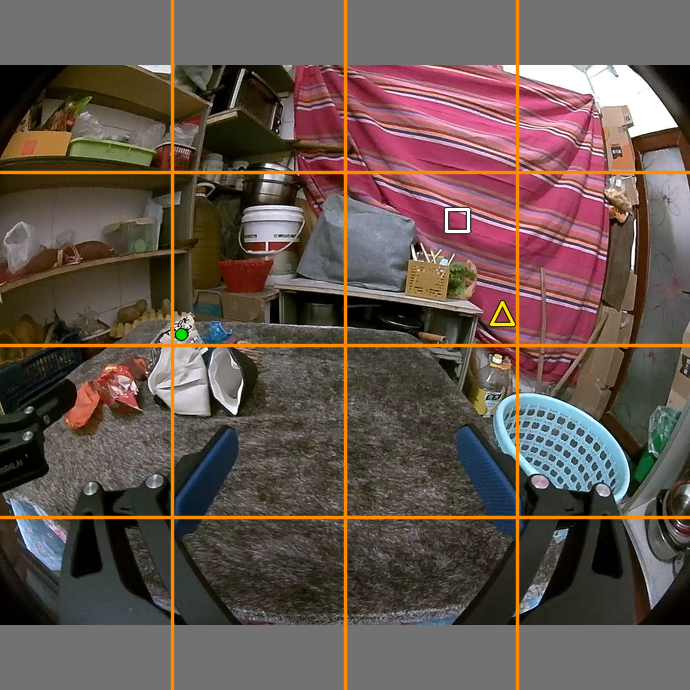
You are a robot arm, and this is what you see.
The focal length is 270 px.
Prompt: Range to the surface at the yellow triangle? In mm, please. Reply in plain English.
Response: 1204 millimeters, roughly.

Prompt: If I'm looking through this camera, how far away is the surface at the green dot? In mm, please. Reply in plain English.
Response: It's about 342 millimeters away.

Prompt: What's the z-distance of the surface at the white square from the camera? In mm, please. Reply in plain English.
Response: About 1082 millimeters from the camera.

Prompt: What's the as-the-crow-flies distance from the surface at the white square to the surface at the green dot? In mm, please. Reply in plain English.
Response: I get 1224 millimeters.

